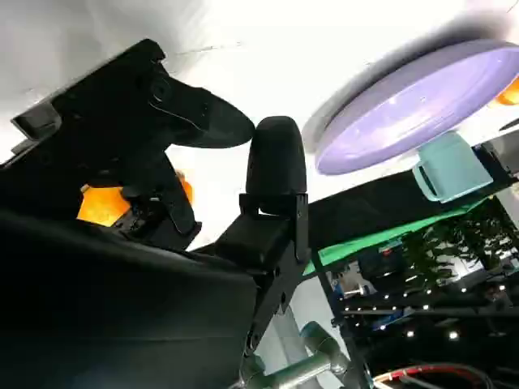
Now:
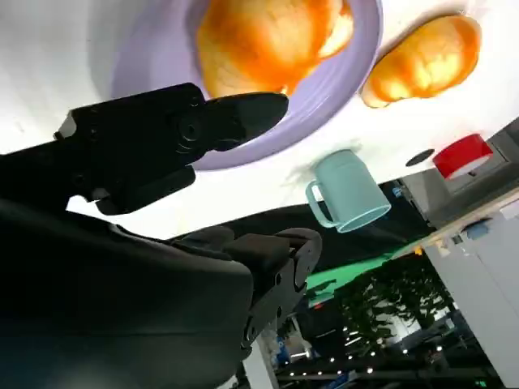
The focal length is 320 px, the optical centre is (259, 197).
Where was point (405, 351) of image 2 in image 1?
[463, 289]
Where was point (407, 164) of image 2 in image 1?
[500, 129]
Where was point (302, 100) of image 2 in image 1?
[433, 111]
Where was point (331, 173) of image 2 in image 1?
[436, 152]
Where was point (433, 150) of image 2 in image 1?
out of view
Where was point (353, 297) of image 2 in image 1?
[412, 239]
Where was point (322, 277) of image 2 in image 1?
[398, 230]
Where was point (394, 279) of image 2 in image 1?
[457, 222]
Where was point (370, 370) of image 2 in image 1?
[426, 307]
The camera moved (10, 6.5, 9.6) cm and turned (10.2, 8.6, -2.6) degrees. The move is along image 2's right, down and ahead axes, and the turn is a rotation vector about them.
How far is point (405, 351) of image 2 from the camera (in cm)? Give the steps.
Same point in image 1: (463, 289)
Lens distortion: small
Without the rotation = (463, 289) rotated by (-10.2, -8.6, 2.6) degrees = (407, 353)
Shift in x = 407 - 405 = 2 px, too small to triangulate
Depth by eye ≈ 435.7 cm
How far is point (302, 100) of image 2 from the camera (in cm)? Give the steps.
Same point in image 1: (433, 111)
Lens distortion: small
Without the rotation = (433, 111) rotated by (-10.2, -8.6, 2.6) degrees = (373, 180)
Shift in y = 180 - 100 = 80 px
Pixels from centre = 180 - 197 = -17 px
Depth = (focal length · move down - pixels from centre · move ahead) / shift = (320 · 6.5 - (-17) · 9.6) / 80 = (2080 - (-163.2)) / 80 = 2243.2 / 80 = 28.0 cm
